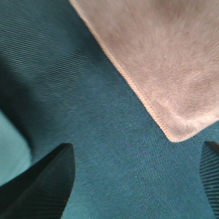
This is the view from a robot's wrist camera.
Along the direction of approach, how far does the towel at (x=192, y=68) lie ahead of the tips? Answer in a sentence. The approach depth from the fingertips to the towel at (x=192, y=68) is about 3.9 in.
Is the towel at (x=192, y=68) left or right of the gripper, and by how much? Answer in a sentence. Centering the tool tip on the towel at (x=192, y=68) calls for a sideways translation of 2.0 in right.
